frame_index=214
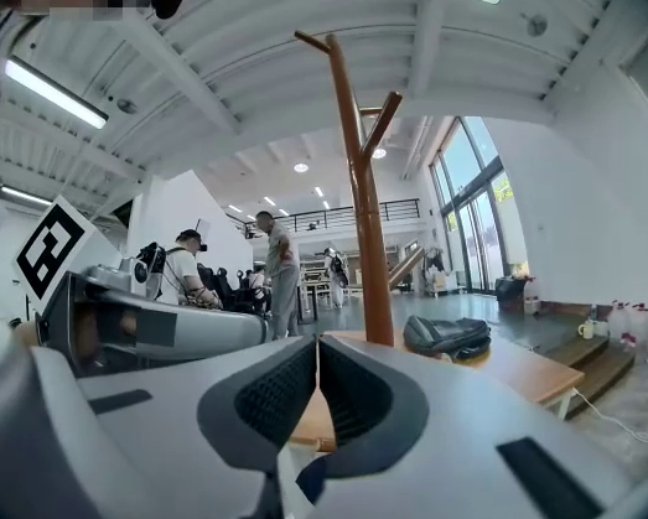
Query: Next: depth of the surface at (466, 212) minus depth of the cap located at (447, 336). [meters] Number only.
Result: 3.35
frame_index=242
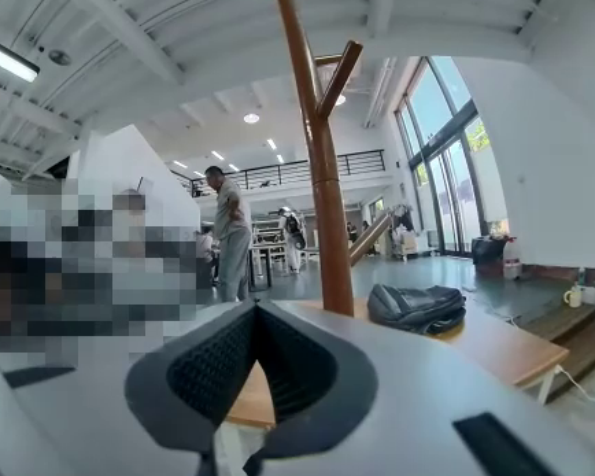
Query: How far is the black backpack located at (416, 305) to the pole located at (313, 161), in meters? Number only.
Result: 0.98
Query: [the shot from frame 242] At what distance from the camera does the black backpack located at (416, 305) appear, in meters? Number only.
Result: 0.94
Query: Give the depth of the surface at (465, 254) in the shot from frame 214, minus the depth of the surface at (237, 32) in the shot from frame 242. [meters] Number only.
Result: 3.31
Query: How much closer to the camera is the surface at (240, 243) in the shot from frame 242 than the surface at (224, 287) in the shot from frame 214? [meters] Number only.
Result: 1.33
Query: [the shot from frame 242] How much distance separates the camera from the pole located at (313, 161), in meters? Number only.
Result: 0.22
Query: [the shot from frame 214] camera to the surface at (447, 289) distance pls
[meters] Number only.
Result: 4.94
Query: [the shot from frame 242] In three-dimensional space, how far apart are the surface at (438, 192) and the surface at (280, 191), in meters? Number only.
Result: 4.34
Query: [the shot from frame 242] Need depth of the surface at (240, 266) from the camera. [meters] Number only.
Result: 2.12
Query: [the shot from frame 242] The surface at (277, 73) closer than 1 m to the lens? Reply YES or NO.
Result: NO
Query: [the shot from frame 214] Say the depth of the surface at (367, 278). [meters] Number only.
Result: 0.22
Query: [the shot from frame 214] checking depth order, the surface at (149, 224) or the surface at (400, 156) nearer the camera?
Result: surface at (149, 224)
